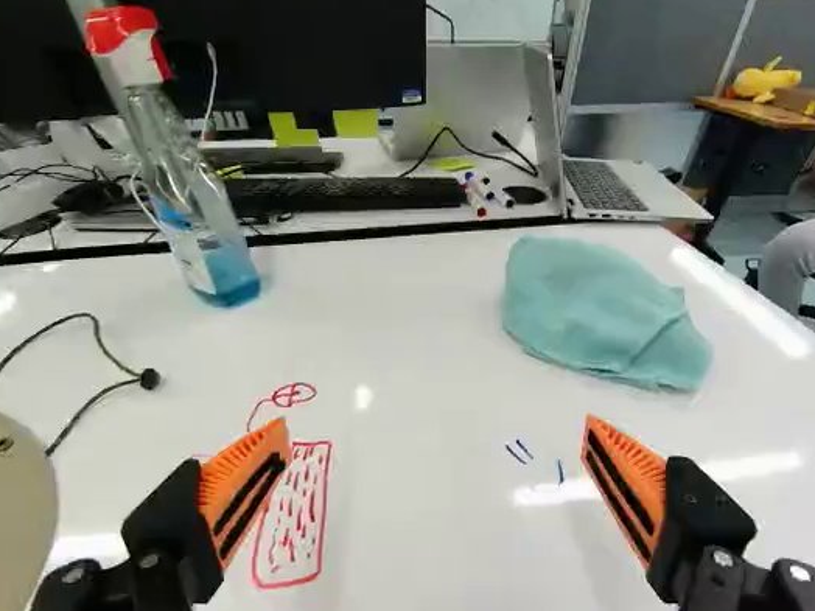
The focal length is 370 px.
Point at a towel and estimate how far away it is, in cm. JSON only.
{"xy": [604, 313], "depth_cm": 35.8}
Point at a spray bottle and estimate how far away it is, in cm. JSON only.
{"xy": [187, 187], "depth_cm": 35.6}
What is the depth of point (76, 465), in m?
0.27
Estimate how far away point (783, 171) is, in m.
2.27
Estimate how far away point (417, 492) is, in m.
0.26
